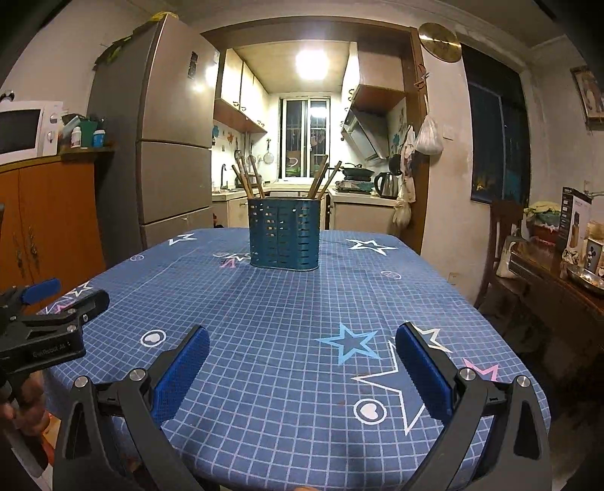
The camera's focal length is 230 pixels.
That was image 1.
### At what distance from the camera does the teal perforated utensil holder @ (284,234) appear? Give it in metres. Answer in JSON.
{"answer_m": 0.452}

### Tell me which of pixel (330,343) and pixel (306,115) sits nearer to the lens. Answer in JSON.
{"answer": "pixel (330,343)"}

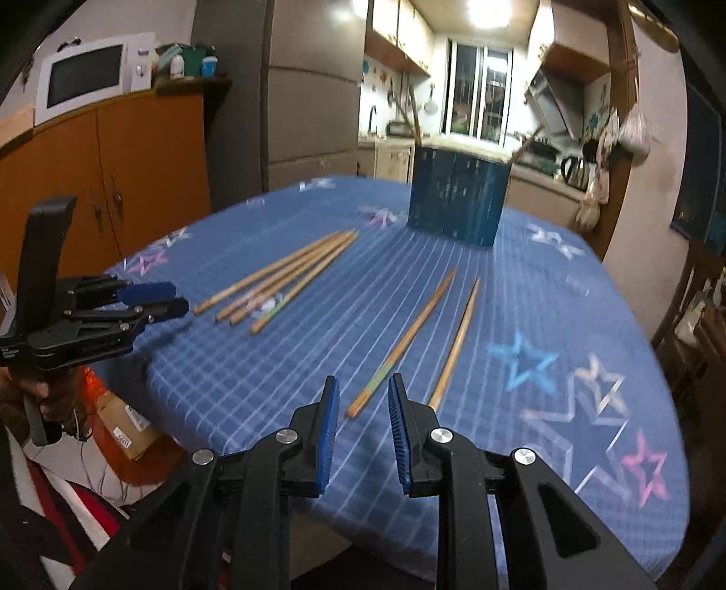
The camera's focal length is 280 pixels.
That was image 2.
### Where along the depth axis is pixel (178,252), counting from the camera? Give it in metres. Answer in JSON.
{"answer_m": 0.357}

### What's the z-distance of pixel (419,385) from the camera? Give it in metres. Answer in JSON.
{"answer_m": 0.191}

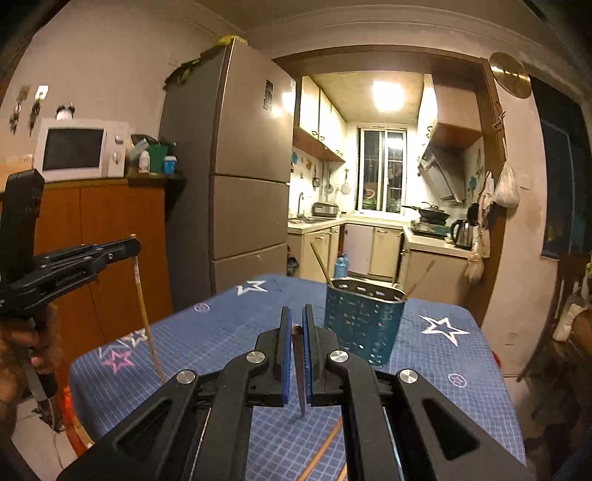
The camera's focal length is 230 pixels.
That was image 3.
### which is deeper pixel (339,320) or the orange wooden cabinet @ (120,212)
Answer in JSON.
{"answer": "orange wooden cabinet @ (120,212)"}

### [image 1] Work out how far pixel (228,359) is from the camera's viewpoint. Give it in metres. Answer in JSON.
{"answer_m": 0.223}

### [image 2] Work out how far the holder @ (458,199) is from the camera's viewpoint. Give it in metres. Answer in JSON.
{"answer_m": 0.371}

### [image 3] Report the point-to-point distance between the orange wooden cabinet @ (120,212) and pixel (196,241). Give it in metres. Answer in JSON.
{"answer_m": 0.377}

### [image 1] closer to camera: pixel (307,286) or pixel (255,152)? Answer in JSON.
{"answer": "pixel (307,286)"}

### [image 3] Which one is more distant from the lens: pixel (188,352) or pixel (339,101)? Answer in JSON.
{"answer": "pixel (339,101)"}

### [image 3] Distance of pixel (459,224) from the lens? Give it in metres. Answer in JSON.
{"answer_m": 1.368}

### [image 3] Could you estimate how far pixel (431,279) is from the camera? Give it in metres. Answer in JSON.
{"answer_m": 1.398}

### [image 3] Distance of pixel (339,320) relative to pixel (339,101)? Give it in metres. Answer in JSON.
{"answer_m": 2.910}

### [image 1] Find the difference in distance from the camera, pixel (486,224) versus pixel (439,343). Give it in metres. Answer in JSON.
{"answer_m": 1.055}

